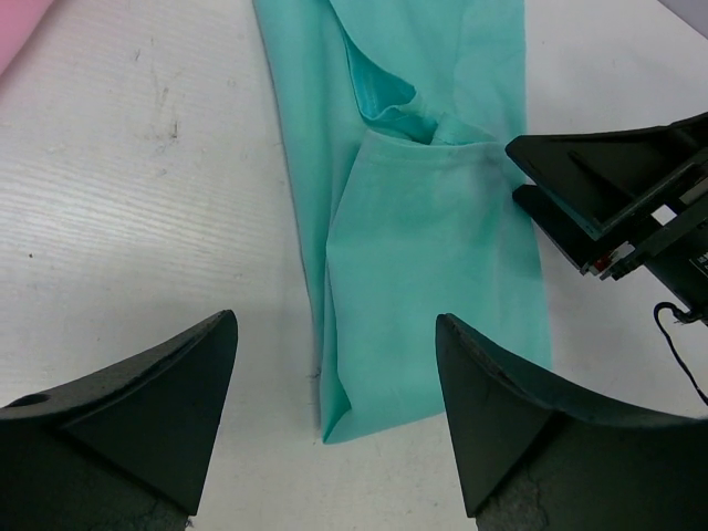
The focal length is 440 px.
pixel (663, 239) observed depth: 9.4 inches
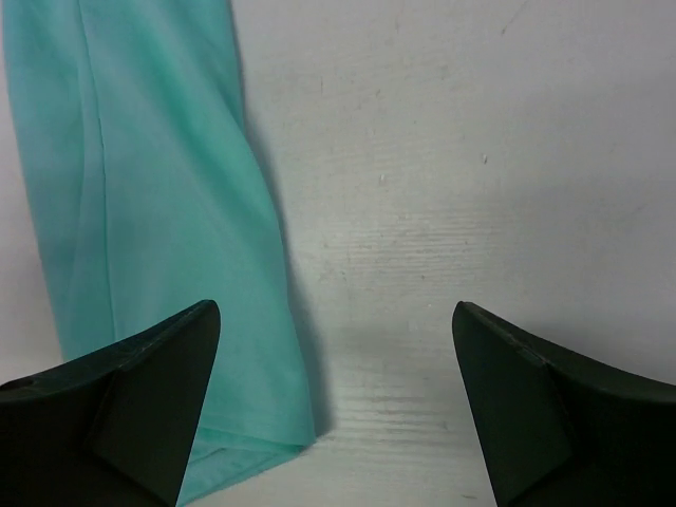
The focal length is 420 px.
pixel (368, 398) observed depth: 8.6 inches
